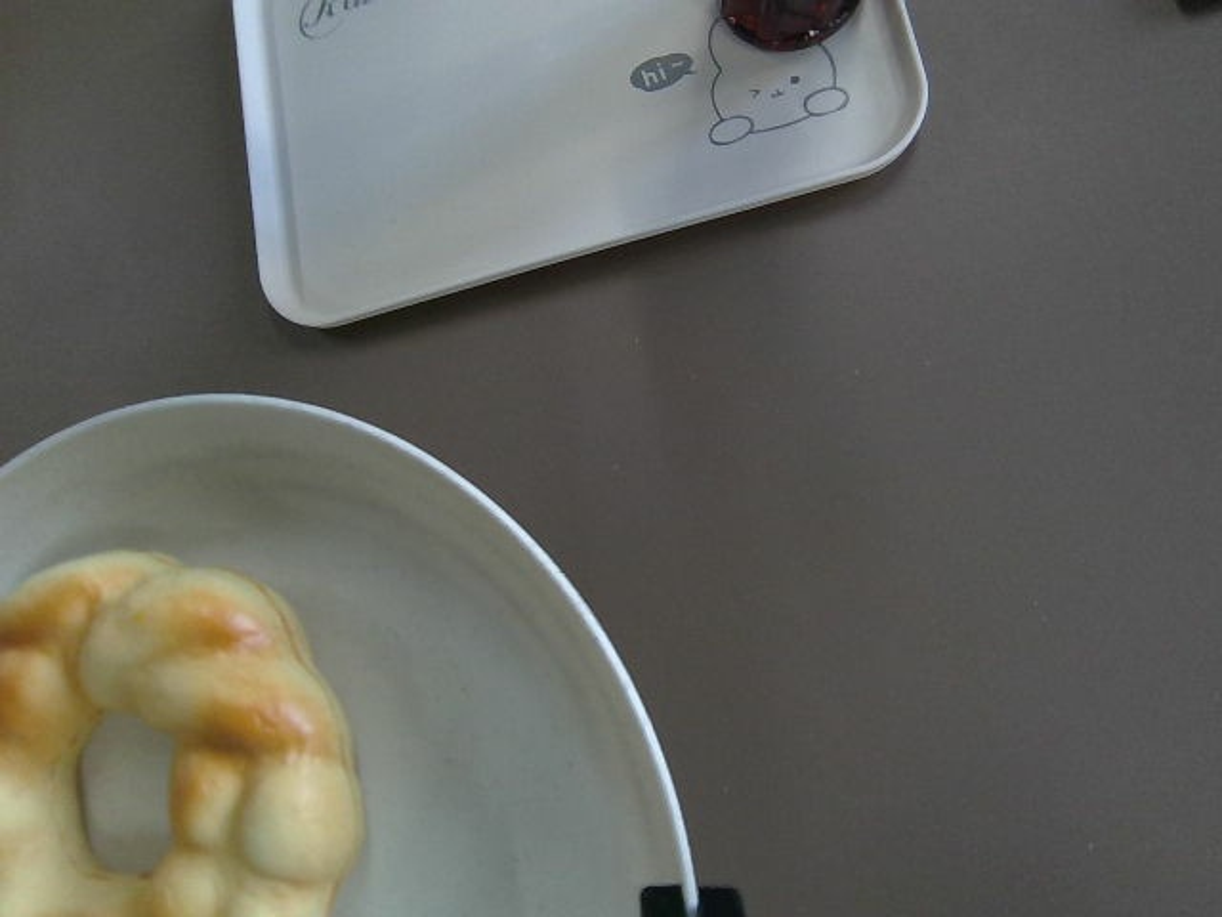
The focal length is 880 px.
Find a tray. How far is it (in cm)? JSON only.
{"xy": [443, 148], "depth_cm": 41.3}
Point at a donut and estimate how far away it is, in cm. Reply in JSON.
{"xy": [197, 650], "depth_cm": 17.6}
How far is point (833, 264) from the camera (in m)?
0.36
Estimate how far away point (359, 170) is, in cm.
42.2
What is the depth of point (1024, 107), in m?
0.35
